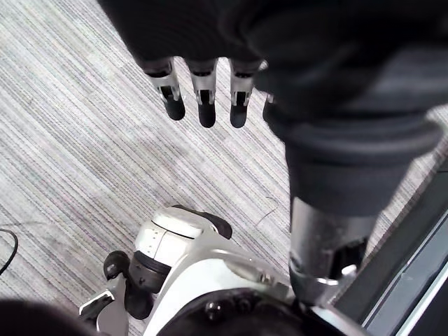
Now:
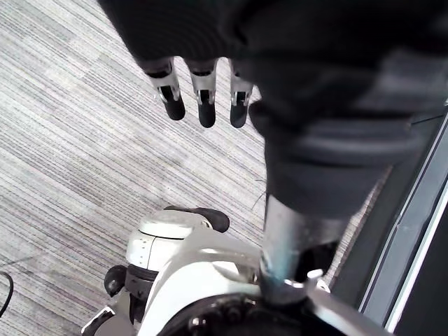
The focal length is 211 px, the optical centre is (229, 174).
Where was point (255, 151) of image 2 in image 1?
[271, 168]
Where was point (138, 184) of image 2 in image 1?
[152, 178]
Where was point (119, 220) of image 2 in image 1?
[128, 209]
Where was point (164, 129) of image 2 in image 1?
[188, 130]
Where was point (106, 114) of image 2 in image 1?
[136, 106]
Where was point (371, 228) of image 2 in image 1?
[374, 270]
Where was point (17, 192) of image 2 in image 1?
[41, 163]
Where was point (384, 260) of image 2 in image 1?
[380, 306]
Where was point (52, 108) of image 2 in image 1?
[88, 91]
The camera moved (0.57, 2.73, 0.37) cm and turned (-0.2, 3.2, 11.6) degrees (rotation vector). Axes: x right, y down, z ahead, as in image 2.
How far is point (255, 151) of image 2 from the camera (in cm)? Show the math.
Same point in image 1: (271, 168)
Lens distortion: small
Without the rotation = (271, 168) rotated by (0.2, -3.2, -11.6) degrees = (257, 160)
Shift in y = 160 − 151 = 9 px, too small to triangulate
Depth by eye ≈ 64.1 cm
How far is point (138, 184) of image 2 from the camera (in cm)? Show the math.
Same point in image 1: (152, 178)
Lens distortion: small
Without the rotation = (152, 178) rotated by (0.2, -3.2, -11.6) degrees = (141, 194)
Shift in y = 194 − 184 = 10 px
Pixels from centre = 194 − 174 = 20 px
Depth = (focal length × move down − pixels from centre × move ahead) / shift = (211 × 2.73 − 20 × 0.37) / 10 = (576.03 − 7.4) / 10 = 568.63 / 10 = 56.9 cm
